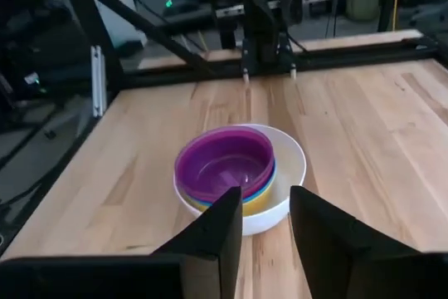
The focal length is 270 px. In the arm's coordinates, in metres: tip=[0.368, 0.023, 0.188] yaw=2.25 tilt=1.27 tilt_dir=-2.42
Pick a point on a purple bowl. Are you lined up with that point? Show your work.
Purple bowl: at (225, 166)
Spot straight below the gripper: below the image
Offset right in the image ≈ -0.055 m
Offset up in the image ≈ 0.197 m
Image right, in the arm's axes = (cos(yaw), sin(yaw)) = (cos(2.25), sin(2.25)) = (-0.628, 0.778)
Image up, in the arm's axes = (-sin(yaw), cos(yaw)) = (-0.778, -0.628)
Move = offset right · image right + offset up · image up = -0.055 · (-0.628, 0.778) + 0.197 · (-0.778, -0.628) = (-0.119, -0.167) m
Target = tip + move = (0.368, 0.023) + (-0.119, -0.167) = (0.249, -0.144) m
Distance to move = √((-0.119)² + (-0.167)²) = 0.205 m
Lined up (within 0.02 m)? 0.205 ≥ 0.02, so no
